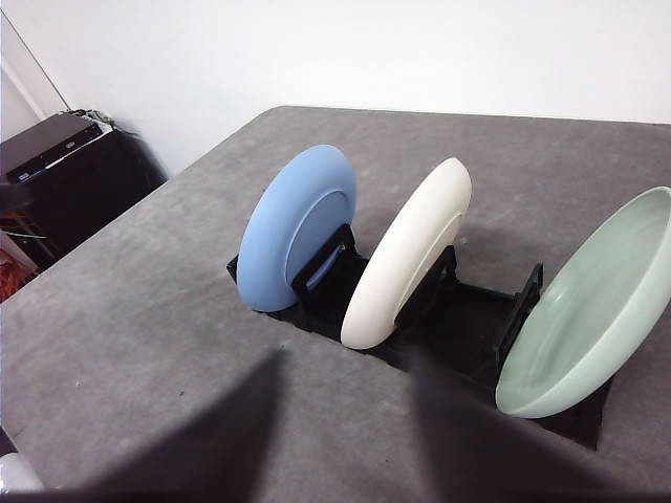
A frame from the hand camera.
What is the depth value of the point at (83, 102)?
1794 mm.
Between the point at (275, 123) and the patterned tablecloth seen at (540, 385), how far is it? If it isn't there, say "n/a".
n/a
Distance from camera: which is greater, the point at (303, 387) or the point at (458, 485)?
I'd go with the point at (303, 387).
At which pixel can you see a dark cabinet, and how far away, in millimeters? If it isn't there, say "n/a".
(63, 173), 1598 mm
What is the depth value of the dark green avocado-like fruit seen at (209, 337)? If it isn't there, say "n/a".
n/a
